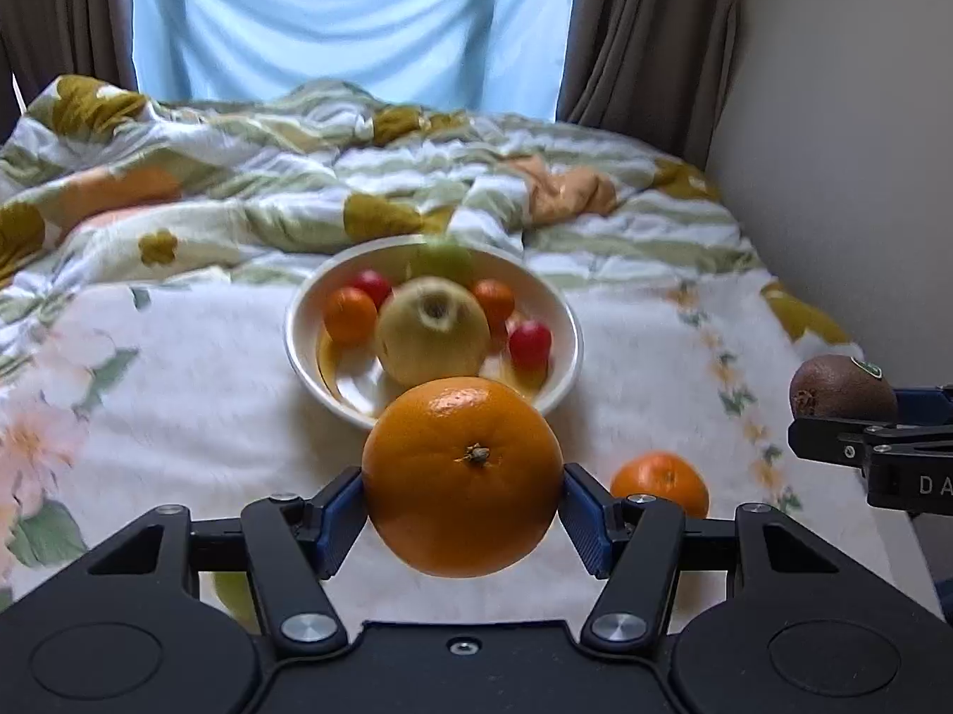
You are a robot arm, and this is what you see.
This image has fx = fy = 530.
**In the image, should the orange at pixel [461, 464] move up or down to reach the white bowl at pixel [387, 254]? Return JSON.**
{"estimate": "up"}

**To place the white bowl at pixel [387, 254] at the brown kiwi, which direction across the image would it travel, left or right? Return JSON.**
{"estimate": "right"}

**width of the orange at pixel [461, 464] less than 0.03 meters? Return JSON.**
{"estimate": false}

